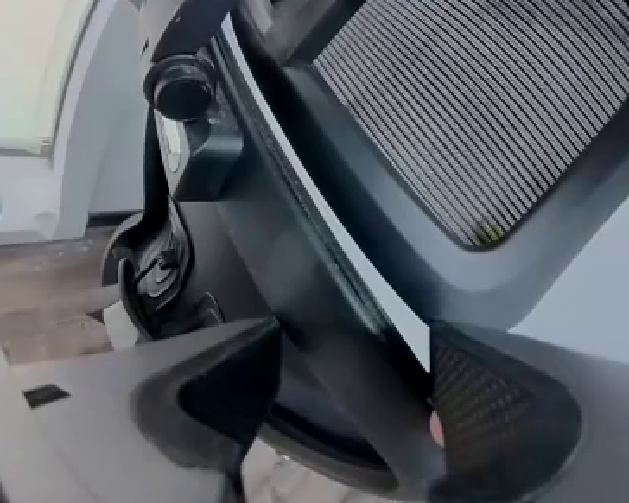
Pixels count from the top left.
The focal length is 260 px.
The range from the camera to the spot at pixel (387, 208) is 10 centimetres.
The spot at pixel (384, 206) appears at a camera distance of 10 centimetres.
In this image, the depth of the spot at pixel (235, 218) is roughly 11 centimetres.
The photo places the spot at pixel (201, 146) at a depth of 10 centimetres.
